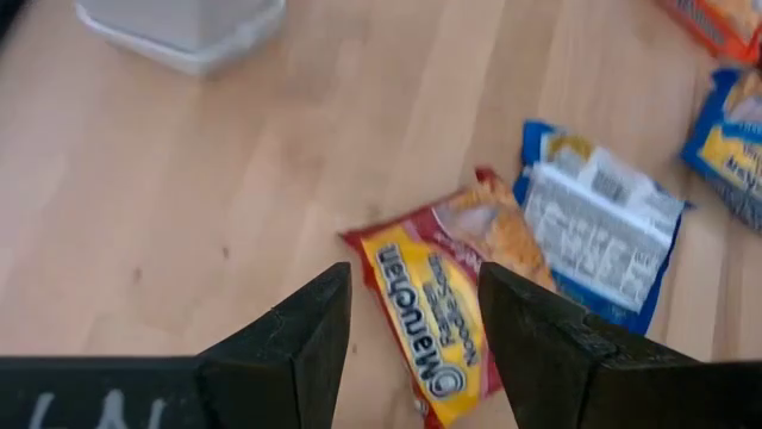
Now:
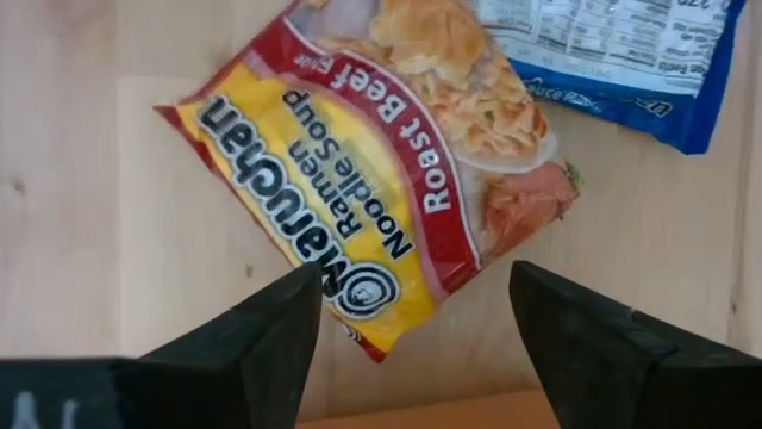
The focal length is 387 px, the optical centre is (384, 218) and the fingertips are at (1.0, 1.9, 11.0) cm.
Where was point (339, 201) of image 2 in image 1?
[445, 323]
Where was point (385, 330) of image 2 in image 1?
[448, 410]
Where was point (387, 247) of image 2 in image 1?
[465, 358]
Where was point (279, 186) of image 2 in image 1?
[411, 305]
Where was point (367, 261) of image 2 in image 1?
[452, 364]
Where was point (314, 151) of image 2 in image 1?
[437, 291]
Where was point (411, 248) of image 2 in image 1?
[478, 363]
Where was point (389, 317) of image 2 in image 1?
[453, 402]
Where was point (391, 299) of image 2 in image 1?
[458, 391]
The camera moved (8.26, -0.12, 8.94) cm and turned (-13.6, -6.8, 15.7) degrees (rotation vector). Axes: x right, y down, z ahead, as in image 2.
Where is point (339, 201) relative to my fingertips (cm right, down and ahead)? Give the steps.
Match in image 1: (445, 323)
Lens distortion: small
With the camera's turn undone = (445, 323) rotated by (13.6, 6.8, -15.7) degrees = (504, 205)
Disparity in x = 504 - 339 = 165 px
Pixels from centre = 504 - 384 = 120 px
Depth = (focal length * move right - pixels from centre * move ahead) / disparity = (387 * 8.26 - 120 * 8.94) / 165 = (3196.62 - 1072.8) / 165 = 2123.82 / 165 = 12.9 cm
Right of the camera = (x - centre x) * depth / focal length = (339 - 384) * 12.9 / 387 = -1.5 cm
Down from the camera = (y - centre y) * depth / focal length = (201 - 218) * 12.9 / 387 = -0.6 cm
From the fingertips = (right, down, depth) - fingertips = (-1.5, -0.6, 12.9) - (1.0, 1.9, 11.0) = (-2.5, -2.5, 1.9) cm
Between the fingers? no
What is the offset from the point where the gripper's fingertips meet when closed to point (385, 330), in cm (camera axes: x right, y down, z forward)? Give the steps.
Match in image 1: (448, 410)
Lens distortion: small
With the camera's turn undone = (448, 410) rotated by (13.6, 6.8, -15.7) degrees = (525, 282)
Disparity in x = 525 - 385 = 140 px
Pixels from centre = 525 - 384 = 141 px
Depth = (focal length * move right - pixels from centre * move ahead) / disparity = (387 * 8.26 - 141 * 8.94) / 140 = (3196.62 - 1260.54) / 140 = 1936.08 / 140 = 13.8 cm
Right of the camera = (x - centre x) * depth / focal length = (385 - 384) * 13.8 / 387 = 0.0 cm
Down from the camera = (y - centre y) * depth / focal length = (330 - 218) * 13.8 / 387 = 4.0 cm
From the fingertips = (right, down, depth) - fingertips = (0.0, 4.0, 13.8) - (1.0, 1.9, 11.0) = (-1.0, 2.1, 2.8) cm
Between the fingers? no
